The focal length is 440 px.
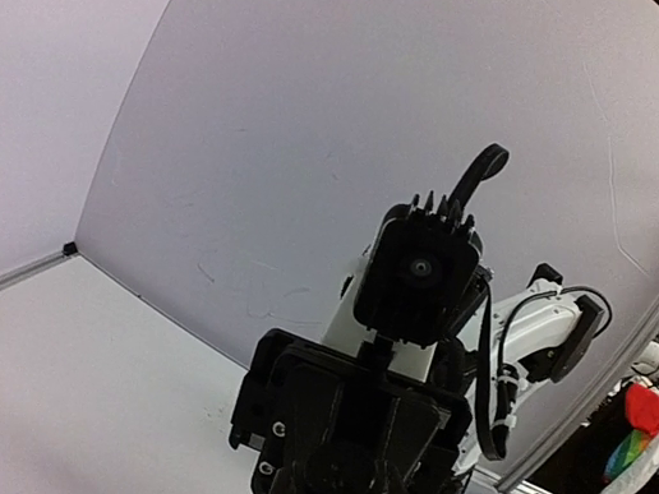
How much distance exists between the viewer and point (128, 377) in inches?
23.72

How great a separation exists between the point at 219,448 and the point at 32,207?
515 millimetres

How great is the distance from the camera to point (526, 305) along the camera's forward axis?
0.42m

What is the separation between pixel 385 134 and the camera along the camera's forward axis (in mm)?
668

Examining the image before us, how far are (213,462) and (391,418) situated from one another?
0.50 metres

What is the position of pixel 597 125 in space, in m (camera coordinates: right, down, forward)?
(0.433, -0.202, 0.598)

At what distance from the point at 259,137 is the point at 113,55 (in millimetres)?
299

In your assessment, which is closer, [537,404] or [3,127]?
[3,127]

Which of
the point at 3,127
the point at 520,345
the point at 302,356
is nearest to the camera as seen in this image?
the point at 302,356

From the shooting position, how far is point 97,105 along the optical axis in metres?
0.67

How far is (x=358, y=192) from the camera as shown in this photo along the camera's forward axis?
698mm

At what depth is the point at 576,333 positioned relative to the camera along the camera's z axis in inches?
16.29

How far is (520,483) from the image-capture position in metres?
0.76

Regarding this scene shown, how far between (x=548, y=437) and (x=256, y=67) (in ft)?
2.89

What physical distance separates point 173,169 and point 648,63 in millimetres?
856

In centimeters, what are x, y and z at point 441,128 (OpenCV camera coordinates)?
(17.4, -18.7, 65.0)

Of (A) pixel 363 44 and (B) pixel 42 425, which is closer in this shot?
(B) pixel 42 425

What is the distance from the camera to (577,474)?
4.105 feet

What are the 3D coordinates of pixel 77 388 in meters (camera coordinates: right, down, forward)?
(-0.359, 0.197, 0.523)

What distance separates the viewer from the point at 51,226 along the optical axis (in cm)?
72.1

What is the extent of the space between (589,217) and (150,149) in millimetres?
783

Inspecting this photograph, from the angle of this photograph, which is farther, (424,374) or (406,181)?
(406,181)

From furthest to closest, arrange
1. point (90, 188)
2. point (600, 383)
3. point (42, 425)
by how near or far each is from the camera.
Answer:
point (90, 188)
point (600, 383)
point (42, 425)
